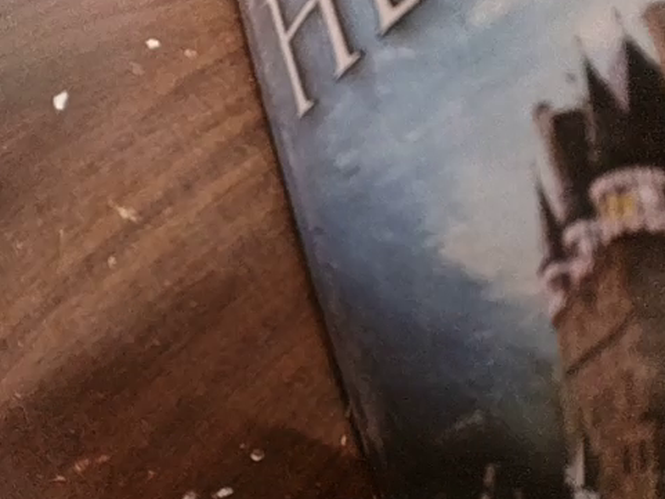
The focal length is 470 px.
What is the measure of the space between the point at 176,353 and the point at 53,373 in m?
0.02

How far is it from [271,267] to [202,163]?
0.078 feet

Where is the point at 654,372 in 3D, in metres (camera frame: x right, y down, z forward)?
(0.036, 0.013, 0.042)

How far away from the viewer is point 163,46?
8.3 cm

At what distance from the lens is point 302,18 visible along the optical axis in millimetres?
73

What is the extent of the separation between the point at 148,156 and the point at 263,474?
0.06 m

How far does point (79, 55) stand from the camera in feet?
0.24

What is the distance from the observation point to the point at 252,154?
90 mm

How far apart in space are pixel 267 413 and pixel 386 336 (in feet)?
0.10

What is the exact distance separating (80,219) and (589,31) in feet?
0.26

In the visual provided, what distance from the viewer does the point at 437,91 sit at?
0.06m

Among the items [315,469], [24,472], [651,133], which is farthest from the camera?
[315,469]

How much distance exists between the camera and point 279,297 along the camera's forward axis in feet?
0.29

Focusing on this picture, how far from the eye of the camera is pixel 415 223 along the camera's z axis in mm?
66

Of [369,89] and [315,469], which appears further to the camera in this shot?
[315,469]

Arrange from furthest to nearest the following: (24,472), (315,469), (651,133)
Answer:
(315,469) → (24,472) → (651,133)

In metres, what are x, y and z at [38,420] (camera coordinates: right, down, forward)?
(-0.051, 0.028, 0.065)

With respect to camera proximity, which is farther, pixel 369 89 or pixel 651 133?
pixel 369 89

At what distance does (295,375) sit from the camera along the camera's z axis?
8.9 centimetres

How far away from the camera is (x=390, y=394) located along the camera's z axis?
7.9 cm

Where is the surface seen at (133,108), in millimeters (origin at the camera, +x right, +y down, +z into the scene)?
(-37, -27, 79)

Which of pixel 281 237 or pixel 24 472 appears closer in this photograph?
pixel 24 472

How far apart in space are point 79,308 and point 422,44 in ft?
0.22
